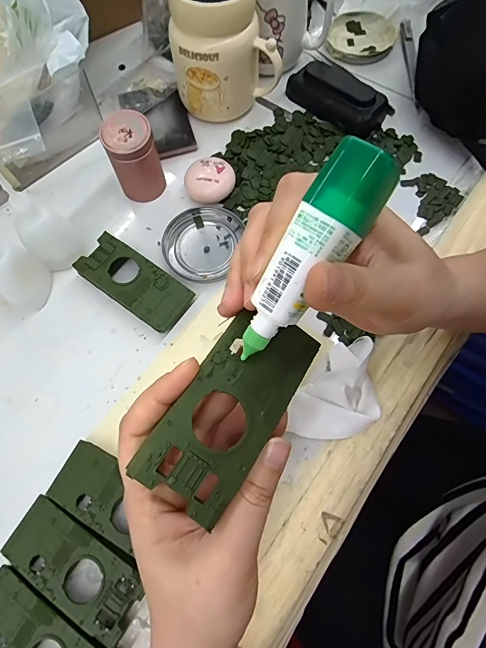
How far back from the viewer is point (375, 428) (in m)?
0.30

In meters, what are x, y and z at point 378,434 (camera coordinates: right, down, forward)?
(0.106, 0.087, 0.295)

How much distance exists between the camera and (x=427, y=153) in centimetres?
39.5

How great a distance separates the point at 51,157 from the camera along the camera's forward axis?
0.40 meters

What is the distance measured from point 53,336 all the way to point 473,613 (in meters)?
0.38

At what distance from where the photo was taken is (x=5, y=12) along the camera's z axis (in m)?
0.32

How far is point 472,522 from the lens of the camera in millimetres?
373

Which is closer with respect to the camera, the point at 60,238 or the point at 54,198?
the point at 60,238

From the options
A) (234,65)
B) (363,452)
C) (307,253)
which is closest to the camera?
(307,253)

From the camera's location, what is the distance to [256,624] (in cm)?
25.1

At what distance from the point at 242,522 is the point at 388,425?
17.6cm

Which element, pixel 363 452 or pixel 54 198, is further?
pixel 54 198

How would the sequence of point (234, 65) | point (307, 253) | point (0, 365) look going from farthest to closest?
point (234, 65) > point (0, 365) > point (307, 253)

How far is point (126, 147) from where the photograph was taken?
0.33 metres

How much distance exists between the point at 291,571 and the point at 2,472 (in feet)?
0.77

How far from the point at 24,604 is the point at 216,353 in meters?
0.23

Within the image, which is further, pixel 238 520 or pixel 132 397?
pixel 132 397

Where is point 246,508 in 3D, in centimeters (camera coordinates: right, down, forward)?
(0.2, 8.3, 16.6)

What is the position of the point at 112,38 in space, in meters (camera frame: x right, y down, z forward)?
(-0.162, -0.354, 0.473)

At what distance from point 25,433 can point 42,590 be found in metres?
0.11

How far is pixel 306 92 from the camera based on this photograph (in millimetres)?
414

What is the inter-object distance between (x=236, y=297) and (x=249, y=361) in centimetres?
3.2

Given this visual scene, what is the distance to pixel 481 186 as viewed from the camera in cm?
37.6
